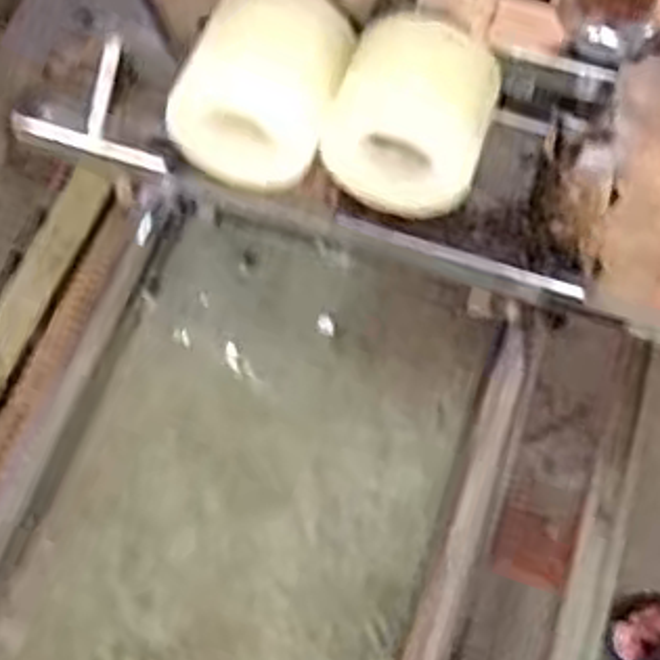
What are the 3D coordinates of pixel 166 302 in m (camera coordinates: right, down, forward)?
(-0.104, -0.018, 0.770)

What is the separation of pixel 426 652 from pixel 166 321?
0.818ft

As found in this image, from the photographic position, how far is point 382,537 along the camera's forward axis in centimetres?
70.8

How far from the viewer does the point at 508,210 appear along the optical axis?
677mm

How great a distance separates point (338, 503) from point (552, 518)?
126mm

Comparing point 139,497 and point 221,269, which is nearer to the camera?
point 139,497

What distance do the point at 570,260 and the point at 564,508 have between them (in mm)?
149

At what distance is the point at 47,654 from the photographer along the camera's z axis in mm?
662

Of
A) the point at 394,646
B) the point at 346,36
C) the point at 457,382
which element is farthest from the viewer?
the point at 457,382

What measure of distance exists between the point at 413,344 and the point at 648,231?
161mm

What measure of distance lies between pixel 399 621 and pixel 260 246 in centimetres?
24.8

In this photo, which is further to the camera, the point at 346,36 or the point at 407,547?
the point at 407,547

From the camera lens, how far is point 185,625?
67.2 cm

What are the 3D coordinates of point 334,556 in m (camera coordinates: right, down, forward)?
(0.002, 0.125, 0.697)

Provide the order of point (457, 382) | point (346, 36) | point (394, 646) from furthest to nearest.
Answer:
1. point (457, 382)
2. point (394, 646)
3. point (346, 36)

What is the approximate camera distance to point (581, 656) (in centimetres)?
70.2

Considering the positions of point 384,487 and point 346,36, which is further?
point 384,487

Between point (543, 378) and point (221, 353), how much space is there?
19.5 cm

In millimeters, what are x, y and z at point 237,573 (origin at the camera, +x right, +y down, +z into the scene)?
(-51, 133, 687)

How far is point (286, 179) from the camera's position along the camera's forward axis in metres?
0.55

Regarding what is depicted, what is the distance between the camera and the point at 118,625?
671mm

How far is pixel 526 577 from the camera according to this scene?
72.3cm

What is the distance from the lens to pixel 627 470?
28.91 inches
